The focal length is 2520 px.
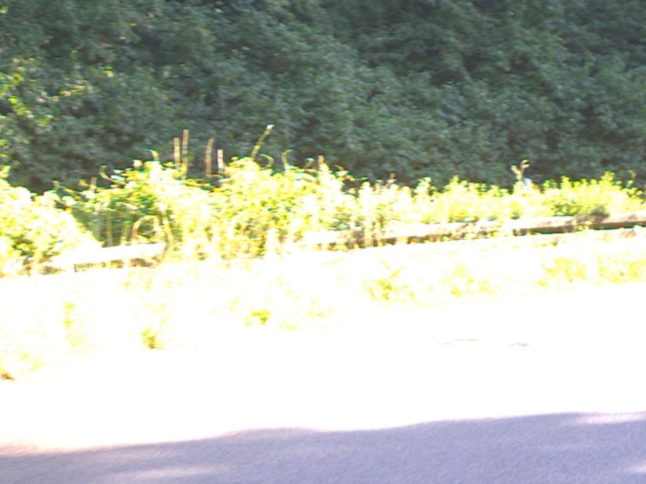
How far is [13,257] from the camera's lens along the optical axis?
18.0 meters

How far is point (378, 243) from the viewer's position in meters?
25.1

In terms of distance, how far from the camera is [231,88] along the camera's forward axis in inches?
1709

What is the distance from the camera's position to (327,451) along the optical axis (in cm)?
1342

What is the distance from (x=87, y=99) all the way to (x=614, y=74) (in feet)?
53.4

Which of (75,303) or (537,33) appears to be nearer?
(75,303)

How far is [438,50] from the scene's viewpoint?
161 ft

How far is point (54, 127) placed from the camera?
38.4 metres

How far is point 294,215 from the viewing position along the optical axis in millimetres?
23114

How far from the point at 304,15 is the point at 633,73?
25.2 ft

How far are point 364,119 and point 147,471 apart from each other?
32104 mm

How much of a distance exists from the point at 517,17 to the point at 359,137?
8126 millimetres

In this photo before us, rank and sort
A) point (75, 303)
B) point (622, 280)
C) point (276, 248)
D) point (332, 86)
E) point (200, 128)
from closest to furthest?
1. point (75, 303)
2. point (276, 248)
3. point (622, 280)
4. point (200, 128)
5. point (332, 86)

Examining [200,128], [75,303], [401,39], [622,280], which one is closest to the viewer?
[75,303]

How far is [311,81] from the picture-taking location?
44.7 m

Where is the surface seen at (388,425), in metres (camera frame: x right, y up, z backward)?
(0.38, -1.07, -14.77)

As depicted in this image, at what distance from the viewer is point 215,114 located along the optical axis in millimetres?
42464

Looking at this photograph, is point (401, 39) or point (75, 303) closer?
point (75, 303)

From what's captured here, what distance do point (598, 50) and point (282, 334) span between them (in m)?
32.8

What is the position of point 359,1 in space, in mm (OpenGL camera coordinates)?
(695, 4603, -48585)

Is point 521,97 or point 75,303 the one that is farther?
point 521,97

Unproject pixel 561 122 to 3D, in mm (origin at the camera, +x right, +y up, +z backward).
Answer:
(4587, 2300, -48656)

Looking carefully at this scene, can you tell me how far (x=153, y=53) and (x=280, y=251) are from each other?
20.4 meters
